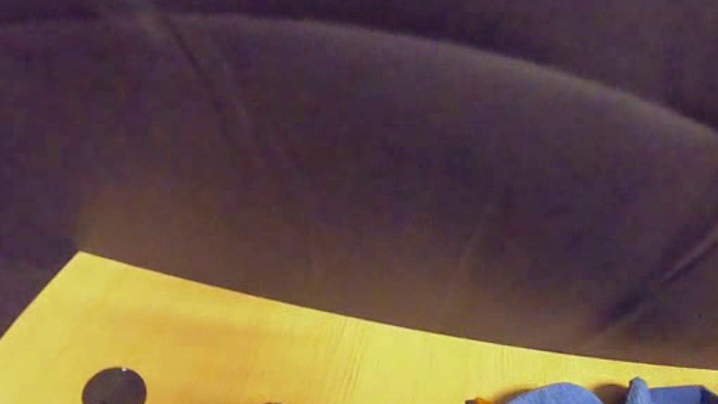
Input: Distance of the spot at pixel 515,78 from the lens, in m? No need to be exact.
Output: About 0.17 metres.
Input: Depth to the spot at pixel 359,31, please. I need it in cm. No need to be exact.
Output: About 17 centimetres.
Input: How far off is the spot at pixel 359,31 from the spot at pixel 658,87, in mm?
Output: About 133 millimetres.
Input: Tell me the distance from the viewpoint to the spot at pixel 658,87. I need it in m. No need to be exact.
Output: About 0.16 metres.
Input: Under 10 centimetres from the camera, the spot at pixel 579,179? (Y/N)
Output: N.
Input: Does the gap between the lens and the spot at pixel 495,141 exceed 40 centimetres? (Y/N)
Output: N.
